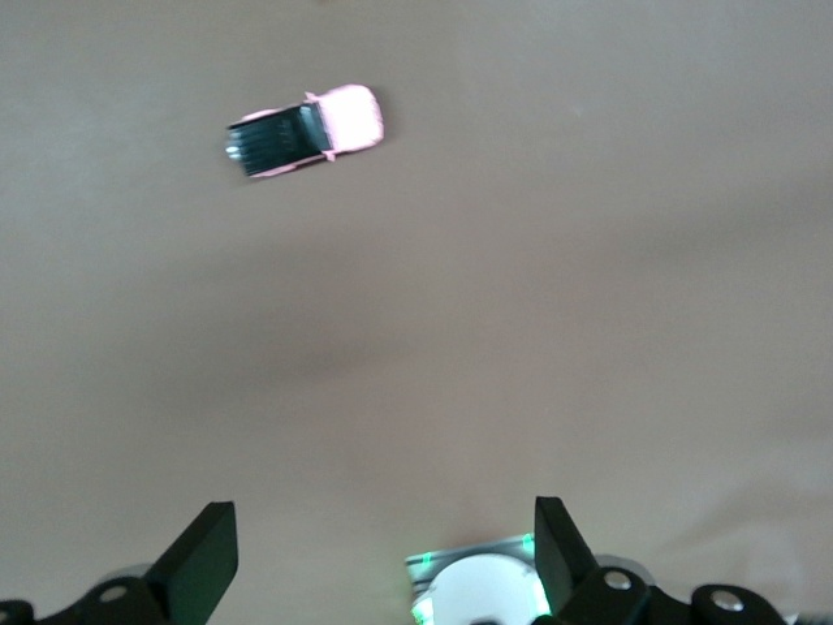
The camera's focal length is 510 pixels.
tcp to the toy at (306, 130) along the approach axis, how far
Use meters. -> The toy at (306, 130) is 0.285 meters ahead.
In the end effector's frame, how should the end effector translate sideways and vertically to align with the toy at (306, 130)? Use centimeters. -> You'd move 8.8 centimeters left and 19.8 centimeters up.
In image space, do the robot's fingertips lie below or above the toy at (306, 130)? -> In the image, the robot's fingertips are below the toy at (306, 130).
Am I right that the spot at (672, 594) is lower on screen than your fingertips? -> Yes.
